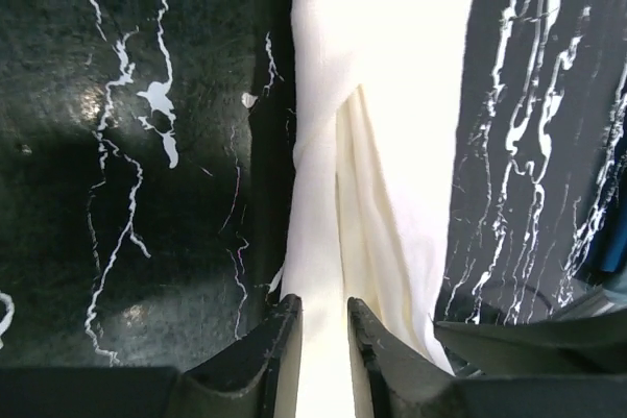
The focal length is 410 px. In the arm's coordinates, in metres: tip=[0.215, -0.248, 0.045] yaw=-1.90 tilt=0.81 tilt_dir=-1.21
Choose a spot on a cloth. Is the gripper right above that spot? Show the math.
Cloth: pixel (380, 63)
Going straight down, the gripper lands at: (276, 274)
Offset right in the image: about 0.049 m
Offset up in the image: about 0.084 m
Image right, in the arm's axes = (cos(yaw), sin(yaw)) = (cos(-1.90), sin(-1.90)) = (-0.323, -0.946)
Image up, in the arm's axes = (-sin(yaw), cos(yaw)) = (0.946, -0.323)
Move = offset right * image right + offset up * image up = 0.049 * (-0.323, -0.946) + 0.084 * (0.946, -0.323) = (0.064, -0.073) m
Target = tip + move = (0.215, -0.248) + (0.064, -0.073) = (0.279, -0.321) m
Length of the move = sqrt(0.064^2 + (-0.073)^2) = 0.097 m
Lined up (within 0.02 m)? 0.097 >= 0.02, so no
